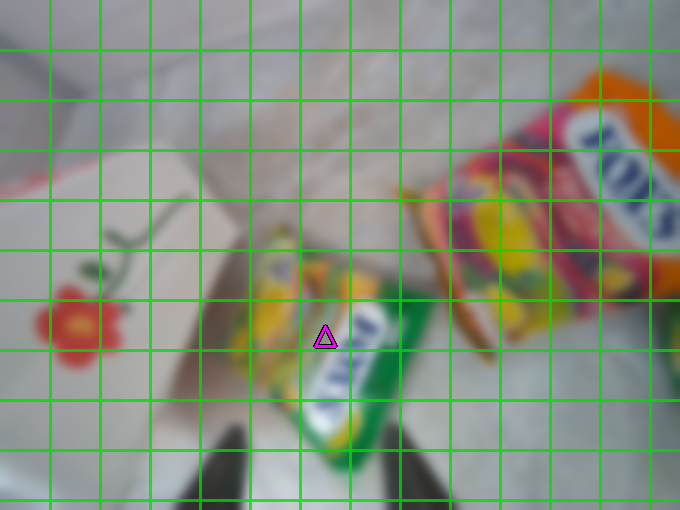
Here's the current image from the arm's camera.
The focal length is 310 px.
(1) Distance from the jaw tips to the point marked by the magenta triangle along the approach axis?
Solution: about 13.6 cm
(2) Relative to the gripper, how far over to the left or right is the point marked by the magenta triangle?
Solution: right 1.3 cm
